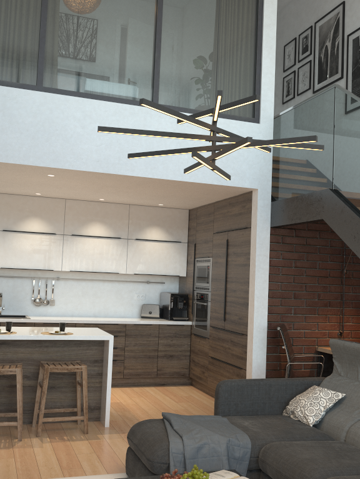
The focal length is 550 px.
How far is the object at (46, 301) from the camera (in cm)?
736.4
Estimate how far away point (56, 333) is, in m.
5.251
